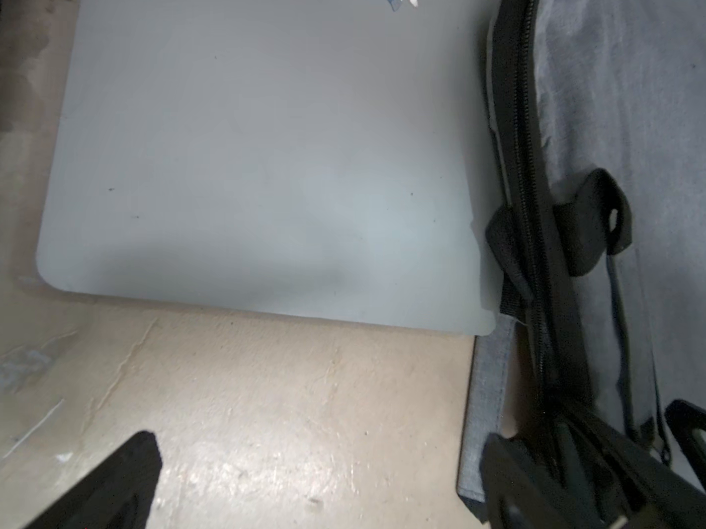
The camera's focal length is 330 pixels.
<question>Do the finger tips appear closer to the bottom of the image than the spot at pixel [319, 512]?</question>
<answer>no</answer>
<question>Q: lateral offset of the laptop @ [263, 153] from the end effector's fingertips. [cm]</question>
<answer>left by 2.5 centimetres</answer>
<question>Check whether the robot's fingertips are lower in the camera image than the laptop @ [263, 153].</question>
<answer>yes</answer>
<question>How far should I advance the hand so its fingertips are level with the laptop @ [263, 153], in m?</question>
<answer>0.075 metres</answer>
